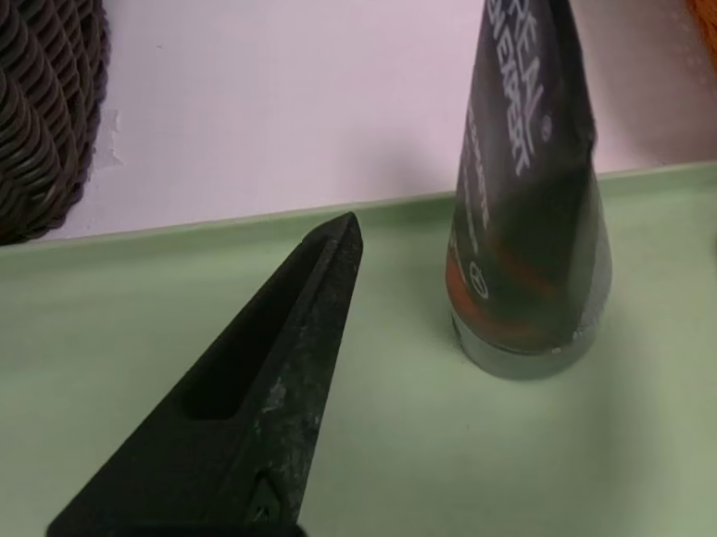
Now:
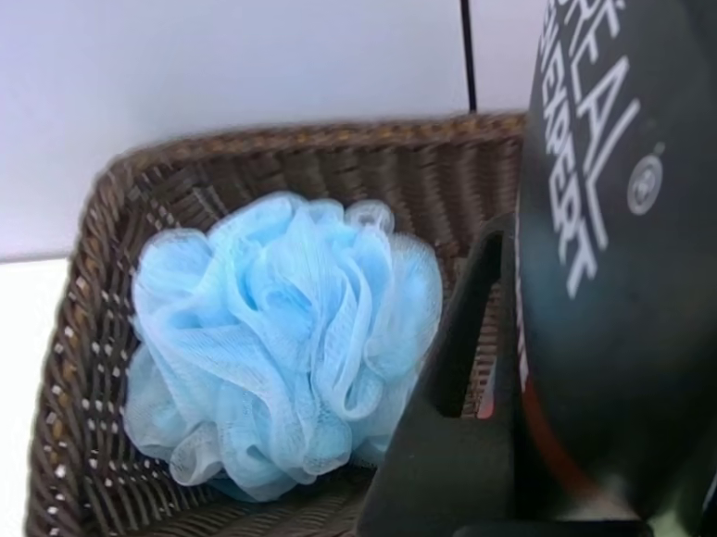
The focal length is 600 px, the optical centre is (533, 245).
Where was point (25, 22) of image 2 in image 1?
out of view
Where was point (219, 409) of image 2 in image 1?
out of view
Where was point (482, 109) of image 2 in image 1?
out of view
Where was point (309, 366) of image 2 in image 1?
out of view
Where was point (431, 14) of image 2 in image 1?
out of view
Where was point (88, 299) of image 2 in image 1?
out of view
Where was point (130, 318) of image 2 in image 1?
out of view
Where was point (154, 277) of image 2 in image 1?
out of view
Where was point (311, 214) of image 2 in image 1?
out of view
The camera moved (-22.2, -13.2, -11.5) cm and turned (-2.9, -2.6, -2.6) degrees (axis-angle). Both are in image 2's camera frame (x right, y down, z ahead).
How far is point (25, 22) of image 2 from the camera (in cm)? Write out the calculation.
In image 1: out of view, so can't triangulate
Depth ≈ 24.9 cm
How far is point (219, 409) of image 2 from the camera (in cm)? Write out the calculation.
In image 1: out of view, so can't triangulate
Depth ≈ 23.3 cm
